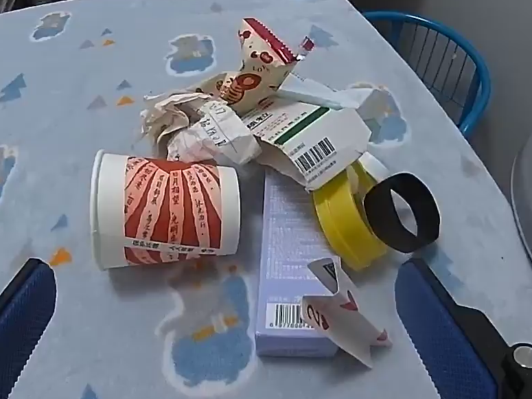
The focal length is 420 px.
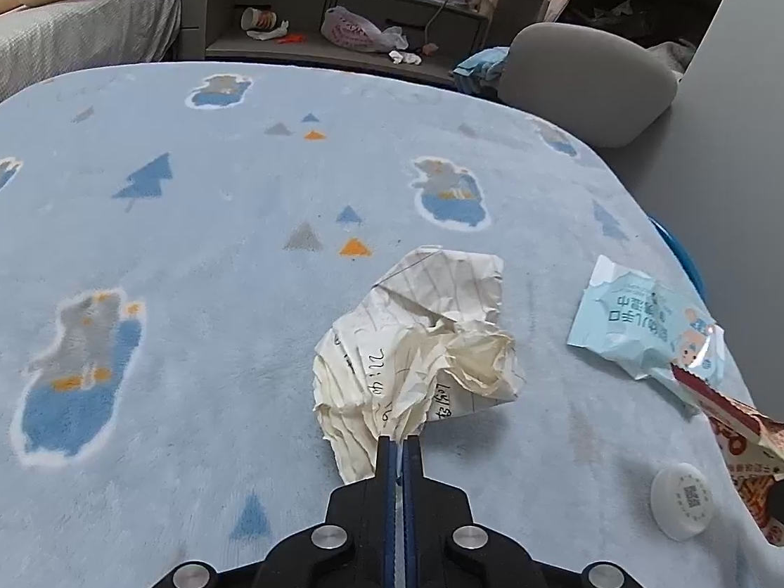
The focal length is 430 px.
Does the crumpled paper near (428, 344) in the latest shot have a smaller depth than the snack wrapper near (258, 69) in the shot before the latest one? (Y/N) Y.
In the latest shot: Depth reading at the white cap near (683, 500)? Approx. 6.4 inches.
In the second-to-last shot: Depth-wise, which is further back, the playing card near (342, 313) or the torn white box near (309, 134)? The torn white box.
